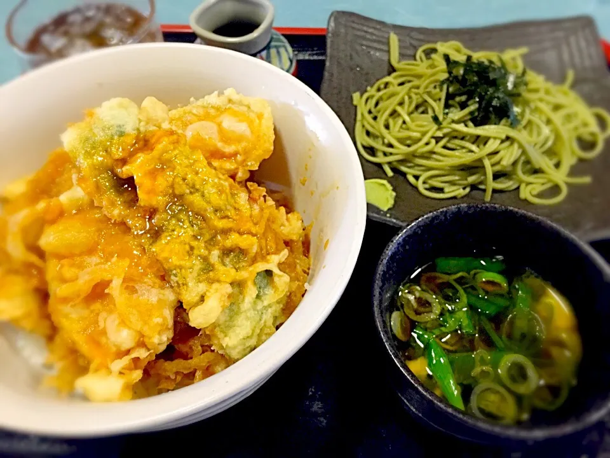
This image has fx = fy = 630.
Let me check the distance from the point at (227, 18) to the sliced green onion at pixel (443, 374). Answer: roughly 0.263 m
need distance the dipping broth at pixel (487, 337) to the point at (30, 90) Answer: roughly 0.242 m
How far into the scene is the sliced green onion at pixel (443, 374), counting from the camera? Answer: roughly 0.289 m
Please estimate how far the point at (278, 93) lies from the point at (532, 266). Answer: roughly 0.152 m
